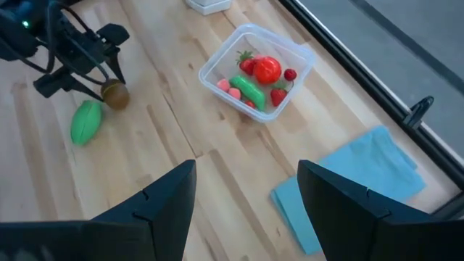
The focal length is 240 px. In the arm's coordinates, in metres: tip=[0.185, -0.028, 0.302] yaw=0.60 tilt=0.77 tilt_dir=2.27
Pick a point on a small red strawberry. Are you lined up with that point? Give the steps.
Small red strawberry: at (245, 61)
Spot straight below the gripper: (256, 214)
Error right in the picture ~ -0.010 m
Error up in the picture ~ 0.293 m
Picture right, in the arm's axes = (cos(yaw), sin(yaw)) = (cos(0.60), sin(0.60)) = (0.825, 0.565)
Picture up, in the arm's axes = (-sin(yaw), cos(yaw)) = (-0.565, 0.825)
Move = error right * picture right + error up * picture up = -0.010 * (0.825, 0.565) + 0.293 * (-0.565, 0.825) = (-0.174, 0.236) m
Goal = tip + move = (0.185, -0.028) + (-0.174, 0.236) = (0.011, 0.208) m
Distance to move = sqrt((-0.174)**2 + 0.236**2) = 0.293 m
Lined up (within 0.02 m)? 0.293 >= 0.02, so no
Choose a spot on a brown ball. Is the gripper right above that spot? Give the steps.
Brown ball: at (113, 90)
Spot straight below the gripper: (256, 214)
Error right in the picture ~ -0.275 m
Error up in the picture ~ 0.232 m
Picture right, in the arm's axes = (cos(yaw), sin(yaw)) = (cos(0.60), sin(0.60)) = (0.825, 0.565)
Picture up, in the arm's axes = (-sin(yaw), cos(yaw)) = (-0.565, 0.825)
Move = error right * picture right + error up * picture up = -0.275 * (0.825, 0.565) + 0.232 * (-0.565, 0.825) = (-0.358, 0.036) m
Goal = tip + move = (0.185, -0.028) + (-0.358, 0.036) = (-0.173, 0.008) m
Distance to move = sqrt((-0.358)**2 + 0.036**2) = 0.360 m
Lined up (within 0.02 m)? 0.360 >= 0.02, so no
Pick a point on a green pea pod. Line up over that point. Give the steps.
Green pea pod: at (241, 83)
Spot straight below the gripper: (256, 214)
Error right in the picture ~ -0.020 m
Error up in the picture ~ 0.242 m
Picture right, in the arm's axes = (cos(yaw), sin(yaw)) = (cos(0.60), sin(0.60)) = (0.825, 0.565)
Picture up, in the arm's axes = (-sin(yaw), cos(yaw)) = (-0.565, 0.825)
Move = error right * picture right + error up * picture up = -0.020 * (0.825, 0.565) + 0.242 * (-0.565, 0.825) = (-0.153, 0.188) m
Goal = tip + move = (0.185, -0.028) + (-0.153, 0.188) = (0.032, 0.160) m
Distance to move = sqrt((-0.153)**2 + 0.188**2) = 0.242 m
Lined up to begin with (within 0.02 m)? 0.242 >= 0.02, so no
